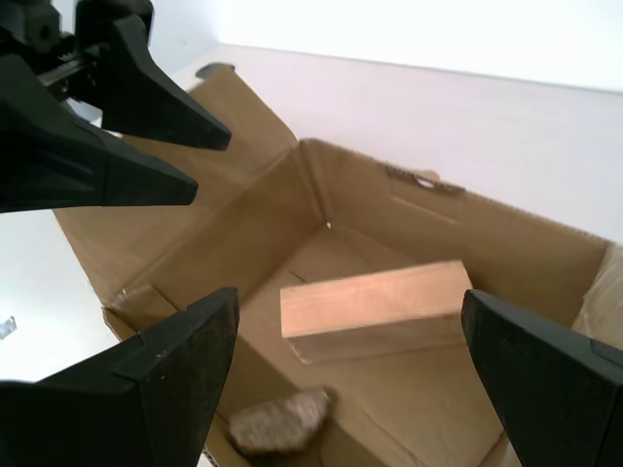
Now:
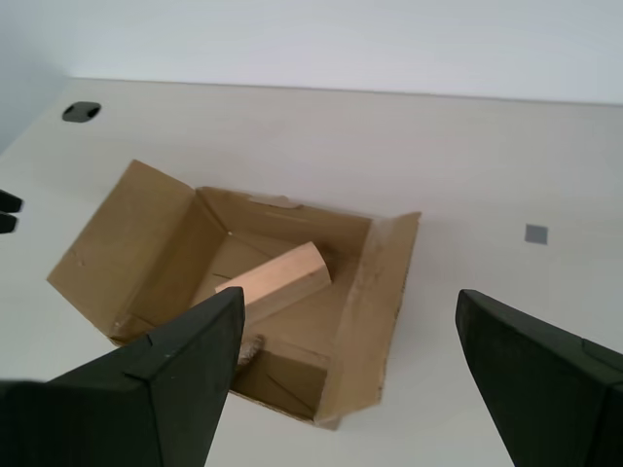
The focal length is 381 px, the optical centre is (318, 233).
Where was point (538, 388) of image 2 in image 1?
on the gripper
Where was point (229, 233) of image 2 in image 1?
[328, 224]
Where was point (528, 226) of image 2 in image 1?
out of view
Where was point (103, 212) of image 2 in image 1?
hidden
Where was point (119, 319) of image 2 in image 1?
[130, 286]
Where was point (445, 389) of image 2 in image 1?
out of view
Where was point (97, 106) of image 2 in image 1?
[232, 68]
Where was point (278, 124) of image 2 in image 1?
[432, 109]
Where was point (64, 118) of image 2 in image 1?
[197, 74]
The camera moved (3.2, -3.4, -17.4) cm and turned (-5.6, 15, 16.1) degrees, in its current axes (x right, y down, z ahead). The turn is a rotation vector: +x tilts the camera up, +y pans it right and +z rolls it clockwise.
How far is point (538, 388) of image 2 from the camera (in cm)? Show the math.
Same point in image 1: it moves with the camera, so can't triangulate
Depth ≈ 7.2 cm
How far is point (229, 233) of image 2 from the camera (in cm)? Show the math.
Same point in image 1: (328, 224)
Lens distortion: small
Without the rotation = (328, 224) rotated by (5.6, -15, -16.1) degrees = (219, 198)
Disparity in y = 198 − 233 = -35 px
Pixels from centre = 198 − 233 = -35 px
Depth = (focal length × move down − pixels from centre × move ahead) / disparity = (381 × (-3.4) − (-35) × (-17.4)) / (-35) = (-1295.4 − 609) / (-35) = -1904.4 / (-35) = 54.4 cm
